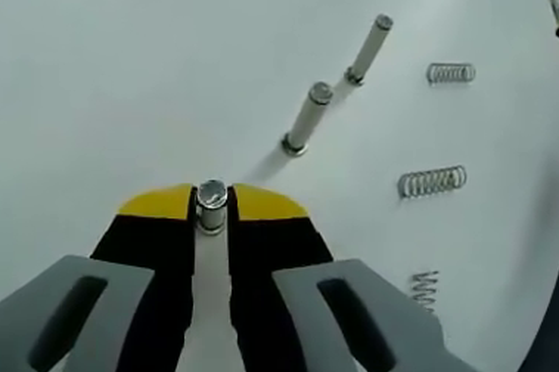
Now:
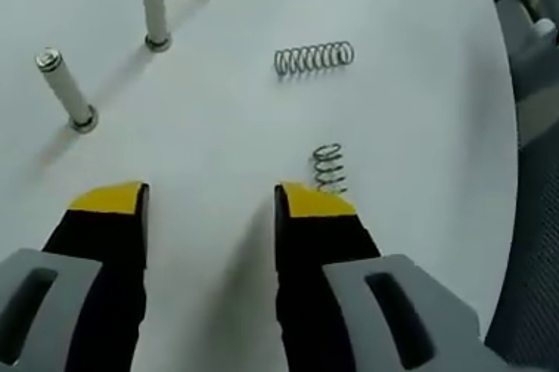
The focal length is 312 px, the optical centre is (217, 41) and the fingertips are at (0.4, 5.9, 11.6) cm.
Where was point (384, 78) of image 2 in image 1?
[481, 203]
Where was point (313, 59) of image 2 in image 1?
[433, 184]
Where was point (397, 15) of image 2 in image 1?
[499, 133]
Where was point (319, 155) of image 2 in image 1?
[419, 279]
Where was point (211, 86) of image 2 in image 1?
[341, 202]
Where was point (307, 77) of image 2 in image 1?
[423, 199]
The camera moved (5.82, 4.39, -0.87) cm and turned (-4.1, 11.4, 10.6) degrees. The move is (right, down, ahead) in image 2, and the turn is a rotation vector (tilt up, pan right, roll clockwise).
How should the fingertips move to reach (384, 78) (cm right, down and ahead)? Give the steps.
Same point in image 1: (481, 203)
Lens distortion: too large to triangulate
Depth ≈ 19.1 cm
Right of the camera ≈ 11.5 cm
Down from the camera ≈ 2.6 cm
From the fingertips = (right, down, depth) − fingertips = (11.5, 2.6, 19.1) − (0.4, 5.9, 11.6) = (11.1, -3.3, 7.5) cm
Would the fingertips close on that exact spot? no
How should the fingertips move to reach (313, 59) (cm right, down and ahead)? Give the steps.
Same point in image 1: (433, 184)
Lens distortion: too large to triangulate
Depth ≈ 19.7 cm
Right of the camera ≈ 6.3 cm
Down from the camera ≈ 1.2 cm
From the fingertips = (right, down, depth) − fingertips = (6.3, 1.2, 19.7) − (0.4, 5.9, 11.6) = (5.9, -4.7, 8.1) cm
Would the fingertips close on that exact spot? no
